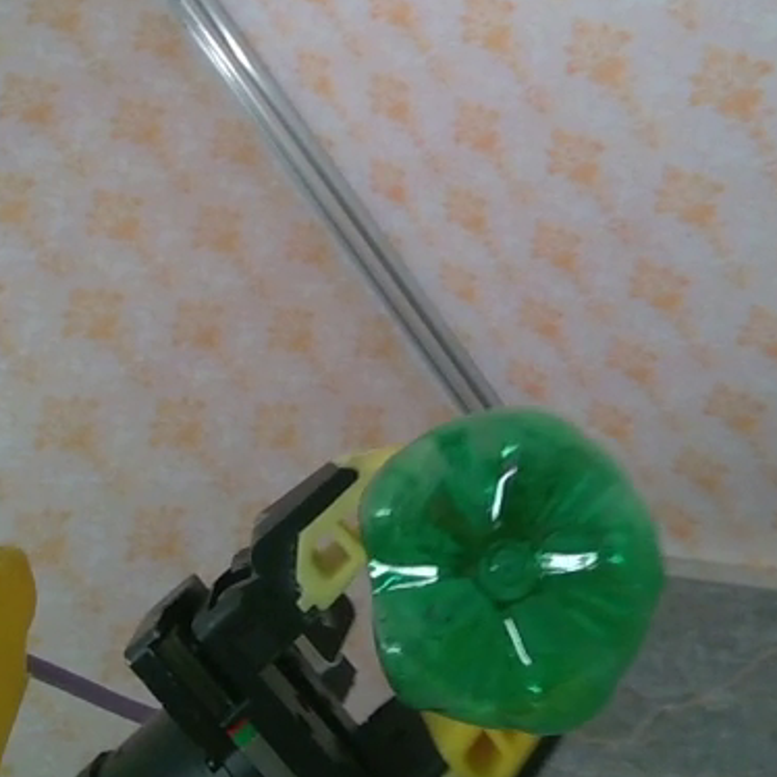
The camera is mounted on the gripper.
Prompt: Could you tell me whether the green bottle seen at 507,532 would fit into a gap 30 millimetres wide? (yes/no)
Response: No

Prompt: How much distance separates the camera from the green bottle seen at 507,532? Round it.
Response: About 15 centimetres.

